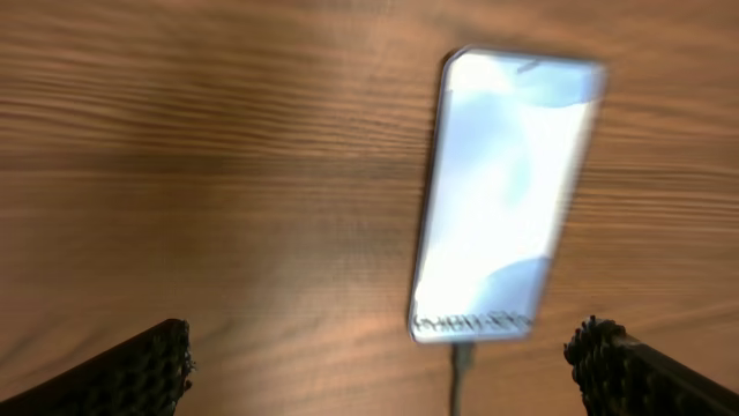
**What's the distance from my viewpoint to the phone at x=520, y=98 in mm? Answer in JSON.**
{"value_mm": 172}

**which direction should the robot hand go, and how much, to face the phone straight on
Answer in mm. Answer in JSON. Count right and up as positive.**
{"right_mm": 70, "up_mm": 42}

